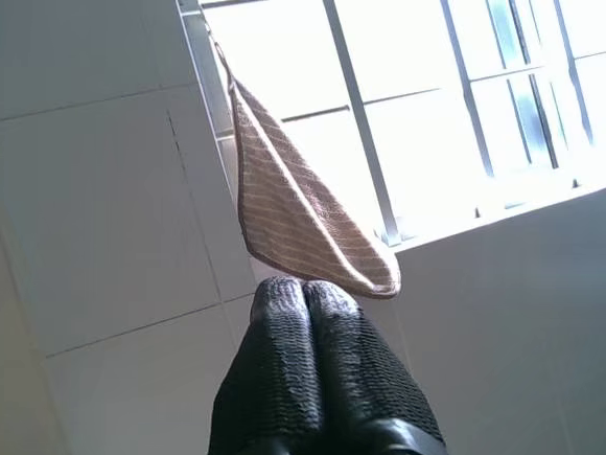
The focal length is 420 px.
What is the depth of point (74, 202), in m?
0.441
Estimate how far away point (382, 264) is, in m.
0.469
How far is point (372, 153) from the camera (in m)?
0.558
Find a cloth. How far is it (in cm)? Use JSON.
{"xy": [298, 205], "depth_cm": 47.5}
